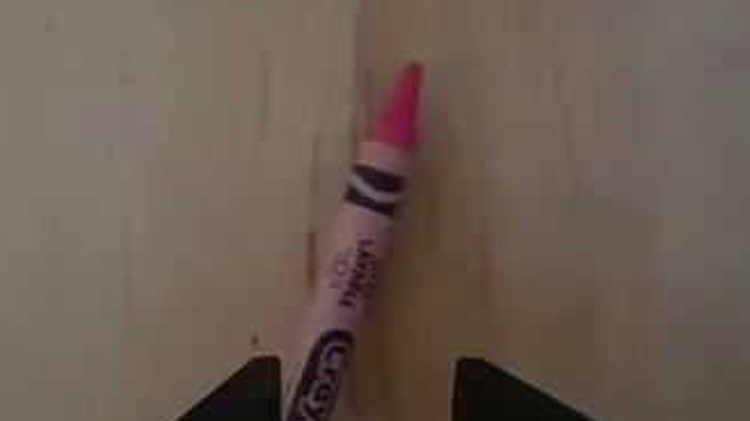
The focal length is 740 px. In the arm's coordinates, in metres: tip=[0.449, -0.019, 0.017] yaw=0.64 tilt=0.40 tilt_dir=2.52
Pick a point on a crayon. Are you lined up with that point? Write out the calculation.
Crayon: at (385, 154)
Spot straight below the gripper: (379, 384)
Error right in the picture: about 0.002 m
Error up in the picture: about 0.037 m
Picture right, in the arm's axes = (cos(yaw), sin(yaw)) = (cos(0.64), sin(0.64)) = (0.802, 0.597)
Picture up, in the arm's axes = (-sin(yaw), cos(yaw)) = (-0.597, 0.802)
Move = error right * picture right + error up * picture up = 0.002 * (0.802, 0.597) + 0.037 * (-0.597, 0.802) = (-0.020, 0.031) m
Goal = tip + move = (0.449, -0.019) + (-0.020, 0.031) = (0.429, 0.012) m
Distance to move = sqrt((-0.020)^2 + 0.031^2) = 0.037 m
Lined up (within 0.02 m)? 0.037 >= 0.02, so no
